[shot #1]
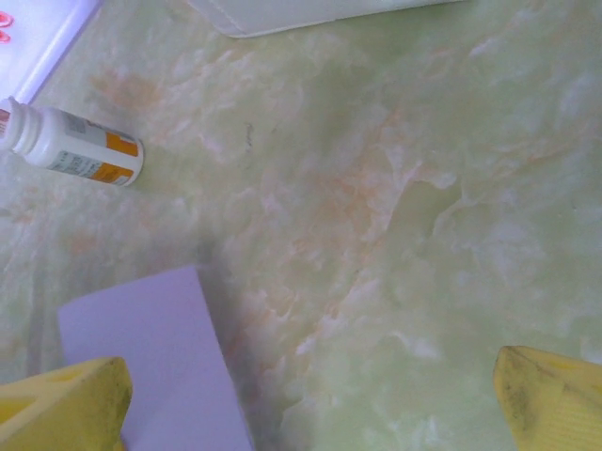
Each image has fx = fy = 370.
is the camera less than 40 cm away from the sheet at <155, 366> yes
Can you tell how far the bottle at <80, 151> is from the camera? Along the camera's viewing axis, the bottle at <80, 151> is 29.8 cm out.
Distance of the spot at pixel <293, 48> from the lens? In camera coordinates, the spot at pixel <293, 48> has a depth of 27.3 cm.
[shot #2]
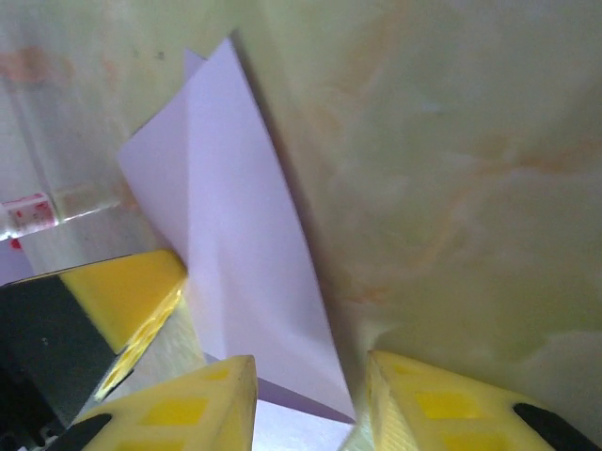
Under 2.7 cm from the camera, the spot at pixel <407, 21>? no
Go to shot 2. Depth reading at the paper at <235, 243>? The paper at <235, 243> lies at roughly 12.1 cm from the camera.
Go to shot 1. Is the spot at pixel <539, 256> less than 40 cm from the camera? yes
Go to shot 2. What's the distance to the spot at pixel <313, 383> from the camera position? The range from the camera to the spot at pixel <313, 383> is 11.9 cm.
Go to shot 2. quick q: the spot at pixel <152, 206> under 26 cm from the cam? yes
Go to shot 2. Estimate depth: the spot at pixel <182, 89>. The distance from the camera to the spot at pixel <182, 89> is 11.1 cm.
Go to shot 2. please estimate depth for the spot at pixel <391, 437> The distance between the lens and the spot at pixel <391, 437> is 6.9 cm.
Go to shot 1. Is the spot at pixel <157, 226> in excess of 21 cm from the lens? yes
